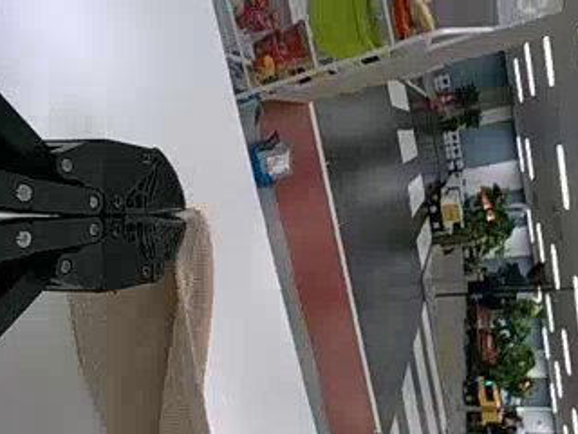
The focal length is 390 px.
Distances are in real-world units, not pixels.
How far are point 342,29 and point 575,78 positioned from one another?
6.318 m

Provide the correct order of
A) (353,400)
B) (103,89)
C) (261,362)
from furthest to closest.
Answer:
(353,400)
(261,362)
(103,89)

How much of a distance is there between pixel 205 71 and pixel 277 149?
1624 millimetres

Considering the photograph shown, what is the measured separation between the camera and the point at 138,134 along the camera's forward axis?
418mm

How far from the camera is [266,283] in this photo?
1.918 ft

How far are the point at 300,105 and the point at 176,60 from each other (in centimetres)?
256.0

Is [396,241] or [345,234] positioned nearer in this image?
[345,234]

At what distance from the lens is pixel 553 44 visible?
260.80 inches

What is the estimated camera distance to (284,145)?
2.200 metres

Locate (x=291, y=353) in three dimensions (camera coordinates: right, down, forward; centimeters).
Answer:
(0.5, 21.6, 62.1)

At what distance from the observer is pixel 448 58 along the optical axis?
7.377 ft

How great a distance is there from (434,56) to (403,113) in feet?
17.973

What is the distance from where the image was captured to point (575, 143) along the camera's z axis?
623.6cm

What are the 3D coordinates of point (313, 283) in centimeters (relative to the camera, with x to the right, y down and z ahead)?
(17.1, 45.0, 267.4)

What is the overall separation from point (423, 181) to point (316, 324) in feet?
21.264

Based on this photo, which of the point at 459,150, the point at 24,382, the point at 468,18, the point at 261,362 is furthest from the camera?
the point at 459,150

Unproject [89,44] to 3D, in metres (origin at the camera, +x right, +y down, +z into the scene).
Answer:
(-0.189, -0.164, 0.381)

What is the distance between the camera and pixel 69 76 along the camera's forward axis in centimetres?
36.0

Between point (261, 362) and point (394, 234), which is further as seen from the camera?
point (394, 234)

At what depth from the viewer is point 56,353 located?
31.3cm

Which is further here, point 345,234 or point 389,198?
point 389,198

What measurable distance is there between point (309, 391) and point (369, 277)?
1.741m

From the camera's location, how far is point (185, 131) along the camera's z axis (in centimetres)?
47.9
